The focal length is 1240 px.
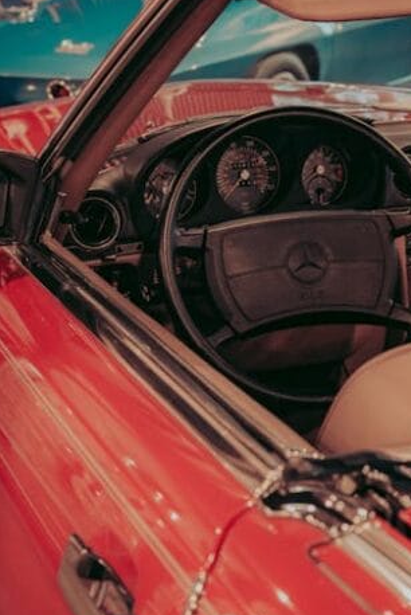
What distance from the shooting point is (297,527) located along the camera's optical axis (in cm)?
105

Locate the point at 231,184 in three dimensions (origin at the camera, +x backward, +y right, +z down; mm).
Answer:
(-2389, 50, -237)

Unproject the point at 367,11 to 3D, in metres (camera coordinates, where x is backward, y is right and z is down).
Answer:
(-1.34, 0.17, -0.32)

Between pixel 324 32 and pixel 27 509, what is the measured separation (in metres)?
4.50

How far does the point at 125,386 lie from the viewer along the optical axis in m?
1.38

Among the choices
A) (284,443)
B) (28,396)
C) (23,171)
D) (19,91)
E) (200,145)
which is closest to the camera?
(284,443)

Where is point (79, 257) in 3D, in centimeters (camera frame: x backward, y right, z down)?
(-222, -23, -9)

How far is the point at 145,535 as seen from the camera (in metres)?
1.15

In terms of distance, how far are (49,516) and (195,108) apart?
1.65 metres

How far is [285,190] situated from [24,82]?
8.91 ft

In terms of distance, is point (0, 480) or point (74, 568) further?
point (0, 480)

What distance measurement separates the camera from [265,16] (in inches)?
218

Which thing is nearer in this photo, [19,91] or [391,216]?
[391,216]

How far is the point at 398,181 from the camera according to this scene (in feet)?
7.93

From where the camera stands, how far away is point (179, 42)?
61.9 inches

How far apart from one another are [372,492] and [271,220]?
1.19 metres

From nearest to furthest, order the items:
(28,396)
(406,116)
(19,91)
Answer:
(28,396), (406,116), (19,91)

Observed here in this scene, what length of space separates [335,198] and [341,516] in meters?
1.43

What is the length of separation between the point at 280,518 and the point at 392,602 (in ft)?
0.50

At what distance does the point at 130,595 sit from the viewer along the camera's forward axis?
1.14 m

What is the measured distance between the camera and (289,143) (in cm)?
241

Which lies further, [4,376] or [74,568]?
[4,376]

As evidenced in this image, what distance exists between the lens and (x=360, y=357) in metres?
2.35
